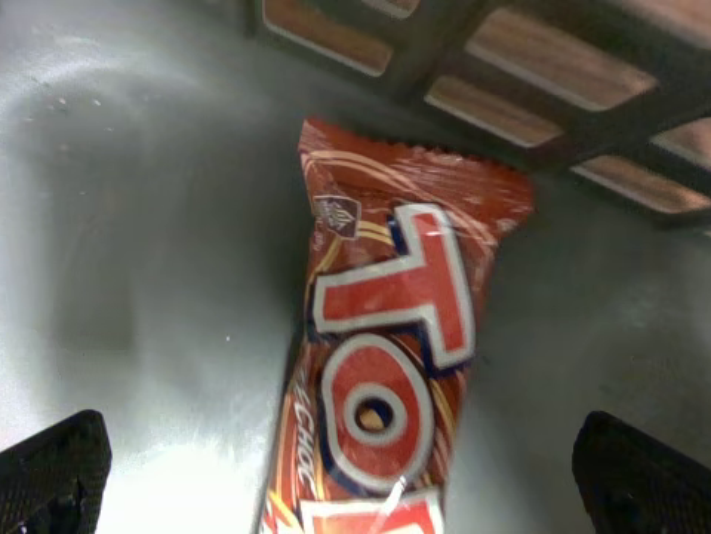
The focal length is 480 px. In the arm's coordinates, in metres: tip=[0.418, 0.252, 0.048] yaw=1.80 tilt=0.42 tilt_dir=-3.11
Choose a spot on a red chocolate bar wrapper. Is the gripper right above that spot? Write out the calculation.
Red chocolate bar wrapper: pixel (385, 334)
Spot straight below the gripper: (334, 427)
Gap right in the image ~ 0.011 m
Gap up in the image ~ 0.019 m
Image right, in the arm's axes = (cos(yaw), sin(yaw)) = (cos(1.80), sin(1.80)) = (-0.227, 0.974)
Image up, in the arm's axes = (-sin(yaw), cos(yaw)) = (-0.974, -0.227)
Move = gap right * image right + gap up * image up = 0.011 * (-0.227, 0.974) + 0.019 * (-0.974, -0.227) = (-0.021, 0.006) m
New position = tip + move = (0.418, 0.252) + (-0.021, 0.006) = (0.397, 0.258) m
Distance to move = sqrt((-0.021)**2 + 0.006**2) = 0.022 m
Lined up (within 0.02 m)? 0.022 >= 0.02, so no
